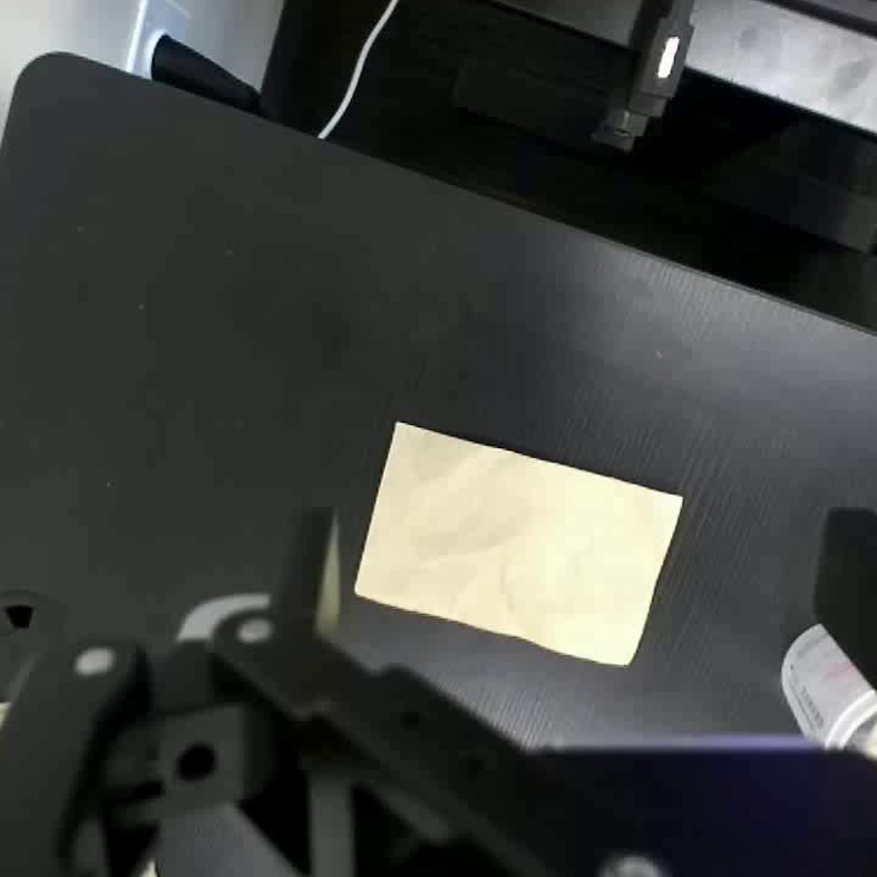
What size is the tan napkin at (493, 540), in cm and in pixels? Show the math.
True size ~ 16.6 cm
Endpoints: (375, 508), (655, 584)
Size in the image = sqrt((655 - 375)**2 + (584 - 508)**2) = 290 px
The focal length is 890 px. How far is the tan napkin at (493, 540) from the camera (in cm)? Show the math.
Depth = focal length * true size / size in the image = 890 * 16.6 / 290 = 50.9 cm
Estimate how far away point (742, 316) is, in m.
0.488
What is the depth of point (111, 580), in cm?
54.3
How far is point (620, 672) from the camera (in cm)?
52.5
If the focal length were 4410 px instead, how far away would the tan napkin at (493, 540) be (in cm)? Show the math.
Depth = focal length * true size / size in the image = 4410 * 16.6 / 290 = 252.4 cm
